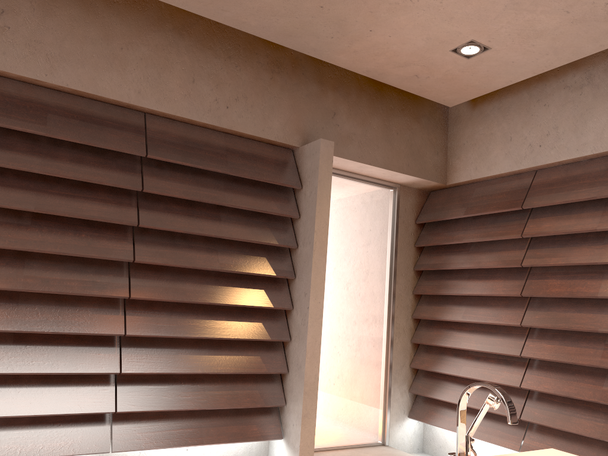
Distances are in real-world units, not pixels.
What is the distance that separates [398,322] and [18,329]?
2.65 m

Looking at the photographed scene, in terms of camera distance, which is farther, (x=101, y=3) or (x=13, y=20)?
(x=101, y=3)

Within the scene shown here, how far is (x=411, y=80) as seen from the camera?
3.48 metres

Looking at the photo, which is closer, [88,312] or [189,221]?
[88,312]

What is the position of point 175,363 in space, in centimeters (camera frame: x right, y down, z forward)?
(-69, 73, 282)

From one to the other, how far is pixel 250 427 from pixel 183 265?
1.02m

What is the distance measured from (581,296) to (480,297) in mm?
803

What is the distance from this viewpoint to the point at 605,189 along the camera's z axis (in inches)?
118

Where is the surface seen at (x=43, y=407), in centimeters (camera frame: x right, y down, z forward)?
(-122, 84, 247)

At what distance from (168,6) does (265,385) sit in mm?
2284

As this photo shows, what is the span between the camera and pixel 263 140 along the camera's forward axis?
132 inches

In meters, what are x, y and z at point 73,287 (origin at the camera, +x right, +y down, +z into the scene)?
(-1.13, 0.29, 2.58)

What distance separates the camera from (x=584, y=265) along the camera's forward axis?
3.14 metres

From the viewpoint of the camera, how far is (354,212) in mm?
3988

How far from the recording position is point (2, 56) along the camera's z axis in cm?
257

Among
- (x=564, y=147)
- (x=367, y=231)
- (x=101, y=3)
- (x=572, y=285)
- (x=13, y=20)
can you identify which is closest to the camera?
(x=13, y=20)

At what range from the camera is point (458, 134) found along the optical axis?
4110mm

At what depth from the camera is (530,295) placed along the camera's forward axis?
329 centimetres

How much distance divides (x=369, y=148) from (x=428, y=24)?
43.4 inches

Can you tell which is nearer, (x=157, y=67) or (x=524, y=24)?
(x=524, y=24)

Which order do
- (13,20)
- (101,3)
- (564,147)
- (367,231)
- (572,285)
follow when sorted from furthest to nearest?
(367,231) > (564,147) > (572,285) > (101,3) > (13,20)

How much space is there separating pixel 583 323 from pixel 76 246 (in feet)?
9.15

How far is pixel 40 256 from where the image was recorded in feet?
8.49
